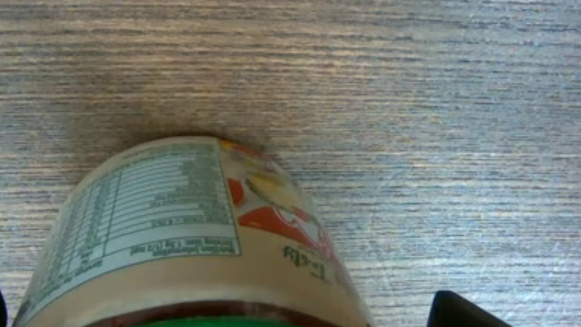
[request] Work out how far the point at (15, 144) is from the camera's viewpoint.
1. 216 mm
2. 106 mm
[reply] 2. 106 mm
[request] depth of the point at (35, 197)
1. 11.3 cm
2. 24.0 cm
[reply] 1. 11.3 cm
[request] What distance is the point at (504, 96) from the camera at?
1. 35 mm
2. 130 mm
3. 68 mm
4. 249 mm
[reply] 2. 130 mm
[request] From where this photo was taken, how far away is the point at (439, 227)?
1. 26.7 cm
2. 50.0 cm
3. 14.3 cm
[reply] 3. 14.3 cm
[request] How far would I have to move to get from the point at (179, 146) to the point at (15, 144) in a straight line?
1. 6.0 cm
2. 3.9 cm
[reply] 2. 3.9 cm
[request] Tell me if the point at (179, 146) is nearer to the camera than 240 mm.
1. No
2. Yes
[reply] 2. Yes
